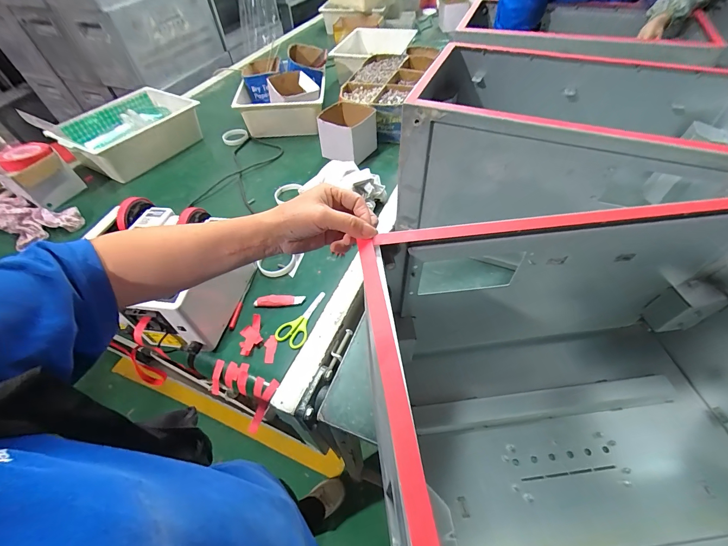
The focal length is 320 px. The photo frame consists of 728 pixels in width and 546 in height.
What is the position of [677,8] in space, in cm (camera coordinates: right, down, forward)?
(73.2, -61.8, 75.5)

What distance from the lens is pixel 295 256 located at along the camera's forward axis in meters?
0.738

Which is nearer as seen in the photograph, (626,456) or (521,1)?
(626,456)

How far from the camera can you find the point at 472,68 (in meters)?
0.732

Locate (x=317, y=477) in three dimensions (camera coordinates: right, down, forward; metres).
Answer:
(-0.162, 0.704, 1.112)

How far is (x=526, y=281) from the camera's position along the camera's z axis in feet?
1.414

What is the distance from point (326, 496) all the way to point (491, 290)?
38.01 inches

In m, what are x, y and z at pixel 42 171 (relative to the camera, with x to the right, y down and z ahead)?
(-0.910, -0.287, 0.911)

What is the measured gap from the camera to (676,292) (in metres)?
0.491

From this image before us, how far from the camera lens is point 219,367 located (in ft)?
1.953

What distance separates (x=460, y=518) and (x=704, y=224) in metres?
0.478

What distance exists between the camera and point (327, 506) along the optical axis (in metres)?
1.006

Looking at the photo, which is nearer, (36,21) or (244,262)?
(244,262)

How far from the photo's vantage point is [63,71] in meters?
1.655

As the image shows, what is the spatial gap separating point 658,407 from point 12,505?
74.4cm

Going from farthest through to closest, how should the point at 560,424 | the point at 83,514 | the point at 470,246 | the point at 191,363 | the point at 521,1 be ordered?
the point at 521,1 > the point at 191,363 > the point at 560,424 > the point at 470,246 > the point at 83,514

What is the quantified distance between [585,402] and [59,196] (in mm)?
1384

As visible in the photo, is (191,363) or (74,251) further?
(191,363)

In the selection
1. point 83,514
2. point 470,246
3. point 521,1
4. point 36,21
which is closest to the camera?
point 83,514

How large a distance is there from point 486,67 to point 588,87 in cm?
21.1

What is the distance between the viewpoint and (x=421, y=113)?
0.535 m

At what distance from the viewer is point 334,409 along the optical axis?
1.751 feet

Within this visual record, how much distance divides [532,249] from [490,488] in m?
0.341
